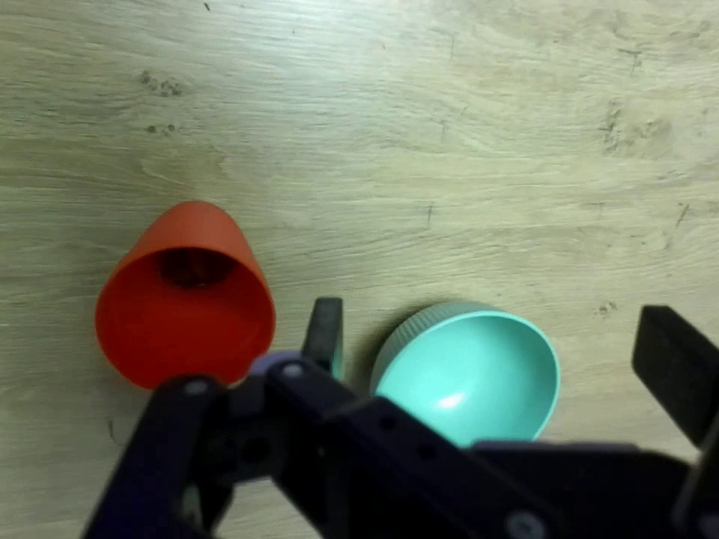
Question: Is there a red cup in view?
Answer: Yes, there is a red cup on the left.

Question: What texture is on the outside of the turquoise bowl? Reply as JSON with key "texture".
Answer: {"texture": "ridged"}

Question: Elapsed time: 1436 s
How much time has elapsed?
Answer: 1436 s

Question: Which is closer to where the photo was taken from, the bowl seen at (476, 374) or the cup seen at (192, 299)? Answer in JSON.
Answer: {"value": "cup"}

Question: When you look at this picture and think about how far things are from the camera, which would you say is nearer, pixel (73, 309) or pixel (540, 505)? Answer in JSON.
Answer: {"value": "pixel (540, 505)"}

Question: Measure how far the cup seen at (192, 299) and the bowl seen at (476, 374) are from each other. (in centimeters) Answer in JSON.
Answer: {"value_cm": 25.5}

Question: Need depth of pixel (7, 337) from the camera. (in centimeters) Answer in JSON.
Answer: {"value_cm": 38.8}

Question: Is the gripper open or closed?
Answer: The gripper is open.

